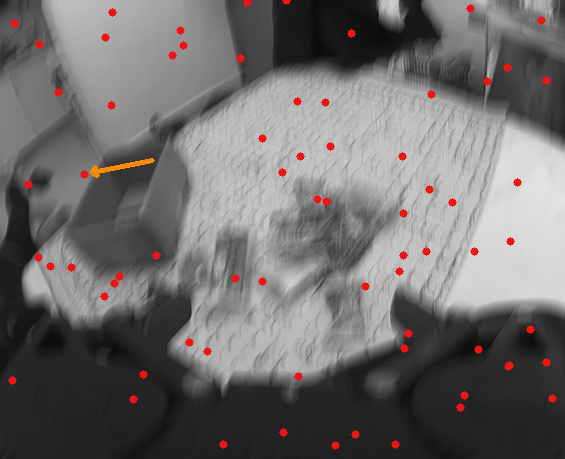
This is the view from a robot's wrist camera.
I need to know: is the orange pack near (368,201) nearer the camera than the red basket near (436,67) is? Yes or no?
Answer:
Yes.
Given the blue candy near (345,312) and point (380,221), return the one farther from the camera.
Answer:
point (380,221)
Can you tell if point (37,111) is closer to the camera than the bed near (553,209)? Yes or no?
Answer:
No.
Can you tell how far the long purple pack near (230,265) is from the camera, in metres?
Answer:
0.380
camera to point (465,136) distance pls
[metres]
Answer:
0.494
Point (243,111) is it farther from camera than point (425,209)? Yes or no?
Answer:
Yes.
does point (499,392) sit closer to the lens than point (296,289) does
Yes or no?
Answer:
Yes.
